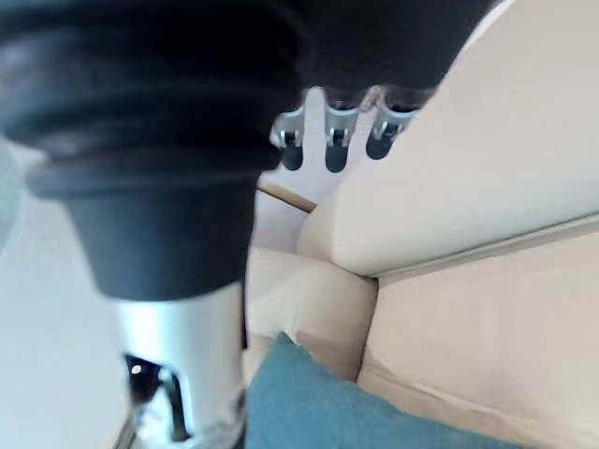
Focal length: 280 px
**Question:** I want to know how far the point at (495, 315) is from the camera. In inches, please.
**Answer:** Depth: 12.3 in.

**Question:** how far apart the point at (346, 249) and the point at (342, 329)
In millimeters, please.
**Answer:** Approximately 169 mm.

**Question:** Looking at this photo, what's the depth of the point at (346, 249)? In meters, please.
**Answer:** That's 0.619 m.

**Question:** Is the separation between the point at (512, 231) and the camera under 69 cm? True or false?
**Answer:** true

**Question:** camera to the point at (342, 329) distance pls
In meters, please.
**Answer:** The depth is 0.565 m.

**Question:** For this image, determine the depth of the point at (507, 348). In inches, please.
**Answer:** 11.3 in from the camera.

